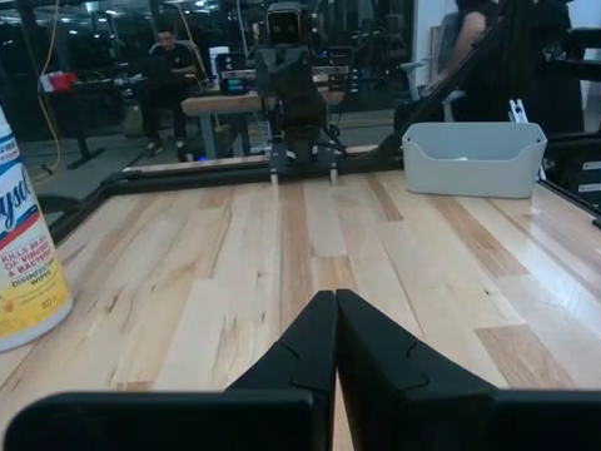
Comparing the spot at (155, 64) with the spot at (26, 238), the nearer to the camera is the spot at (26, 238).
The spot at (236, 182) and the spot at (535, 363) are 0.580m apart.
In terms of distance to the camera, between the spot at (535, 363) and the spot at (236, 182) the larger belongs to the spot at (236, 182).
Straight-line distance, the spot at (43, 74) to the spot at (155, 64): 1.192m.
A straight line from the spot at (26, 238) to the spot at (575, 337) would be 0.480m long.
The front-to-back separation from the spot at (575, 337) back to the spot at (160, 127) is 3.711m.
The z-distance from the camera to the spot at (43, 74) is 3.975m.
